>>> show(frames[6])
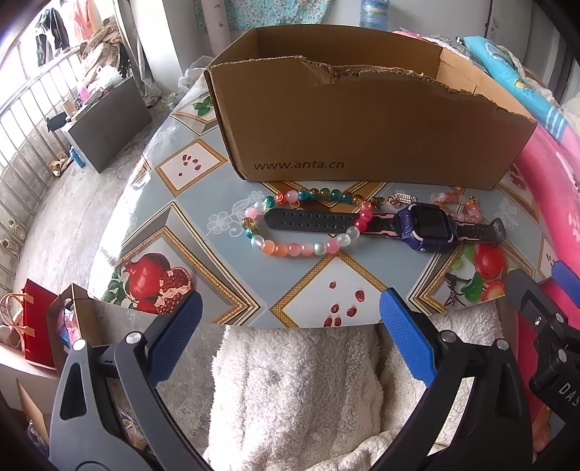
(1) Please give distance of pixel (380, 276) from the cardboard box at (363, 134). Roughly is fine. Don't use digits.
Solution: eleven centimetres
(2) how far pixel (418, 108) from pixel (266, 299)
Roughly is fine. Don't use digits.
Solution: seventeen centimetres
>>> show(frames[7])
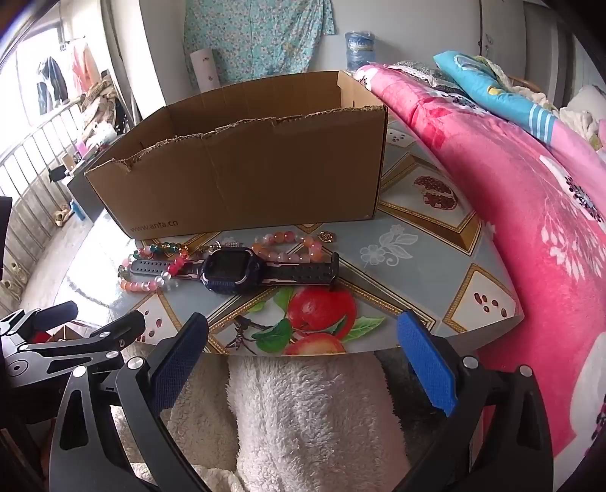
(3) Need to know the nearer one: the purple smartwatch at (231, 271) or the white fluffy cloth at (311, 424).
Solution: the white fluffy cloth
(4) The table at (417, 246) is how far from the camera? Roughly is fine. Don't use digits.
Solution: nineteen centimetres
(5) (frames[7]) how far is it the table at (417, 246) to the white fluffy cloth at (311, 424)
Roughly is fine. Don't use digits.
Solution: seventeen centimetres
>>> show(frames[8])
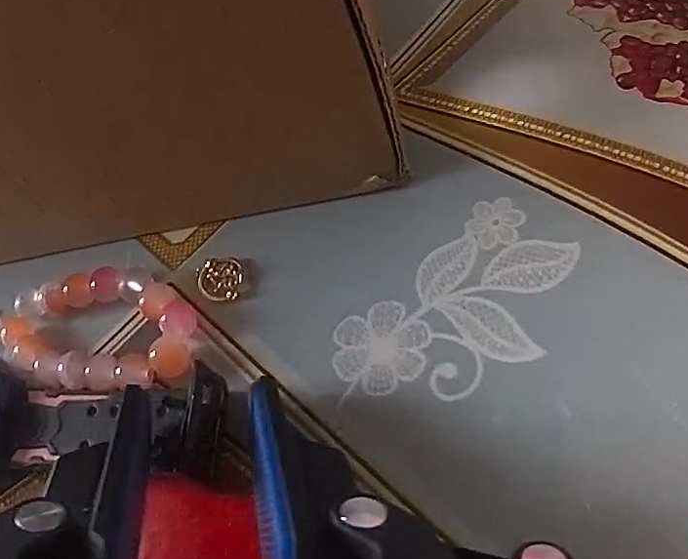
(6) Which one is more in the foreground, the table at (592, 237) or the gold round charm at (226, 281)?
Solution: the table
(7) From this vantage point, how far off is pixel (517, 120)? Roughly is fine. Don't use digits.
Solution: fifteen centimetres
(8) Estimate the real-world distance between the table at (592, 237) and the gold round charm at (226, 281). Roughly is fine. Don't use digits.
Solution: nine centimetres
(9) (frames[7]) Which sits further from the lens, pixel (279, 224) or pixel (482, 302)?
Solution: pixel (279, 224)
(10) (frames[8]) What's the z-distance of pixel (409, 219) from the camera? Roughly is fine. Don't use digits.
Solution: fifteen centimetres
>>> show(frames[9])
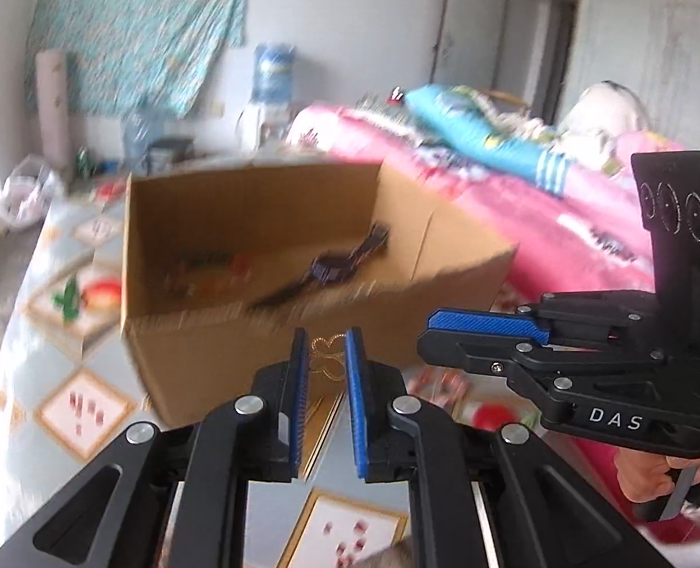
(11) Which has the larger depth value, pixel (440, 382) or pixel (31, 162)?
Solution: pixel (31, 162)
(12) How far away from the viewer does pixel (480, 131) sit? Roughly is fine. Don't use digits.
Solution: eighty-one centimetres
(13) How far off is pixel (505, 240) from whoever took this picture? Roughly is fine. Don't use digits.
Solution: twenty-nine centimetres
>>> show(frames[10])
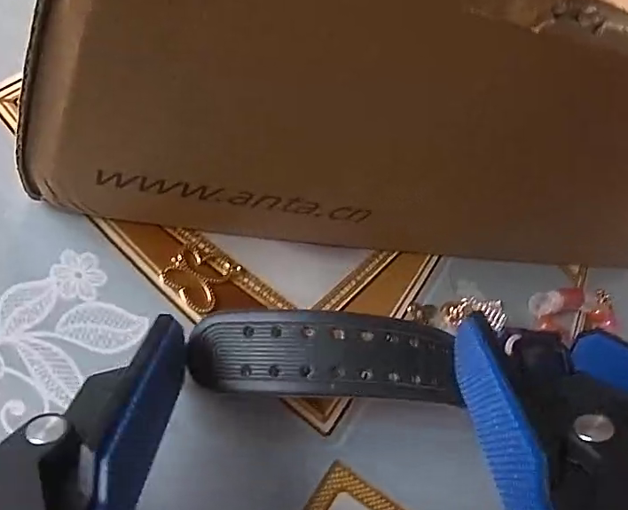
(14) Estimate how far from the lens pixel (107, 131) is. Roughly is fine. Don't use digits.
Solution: ten centimetres
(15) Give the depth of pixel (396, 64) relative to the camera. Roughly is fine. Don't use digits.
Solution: ten centimetres
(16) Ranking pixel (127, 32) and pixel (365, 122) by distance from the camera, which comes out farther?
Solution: pixel (365, 122)
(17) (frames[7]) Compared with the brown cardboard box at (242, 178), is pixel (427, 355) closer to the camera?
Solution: yes
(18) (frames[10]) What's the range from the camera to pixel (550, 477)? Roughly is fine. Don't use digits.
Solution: seven centimetres
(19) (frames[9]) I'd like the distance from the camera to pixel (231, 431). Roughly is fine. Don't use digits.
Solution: seven centimetres
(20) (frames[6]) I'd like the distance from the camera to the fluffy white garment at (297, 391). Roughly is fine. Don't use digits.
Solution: thirteen centimetres
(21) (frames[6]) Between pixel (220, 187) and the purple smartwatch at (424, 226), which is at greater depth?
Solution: pixel (220, 187)
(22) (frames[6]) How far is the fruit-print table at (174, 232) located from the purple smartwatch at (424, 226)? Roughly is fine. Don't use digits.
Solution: twenty-one centimetres
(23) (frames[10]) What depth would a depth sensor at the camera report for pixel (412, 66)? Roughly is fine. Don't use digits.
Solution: ten centimetres
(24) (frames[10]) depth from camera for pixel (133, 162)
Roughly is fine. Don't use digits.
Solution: twelve centimetres
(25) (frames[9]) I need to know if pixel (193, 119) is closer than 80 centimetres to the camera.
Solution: no
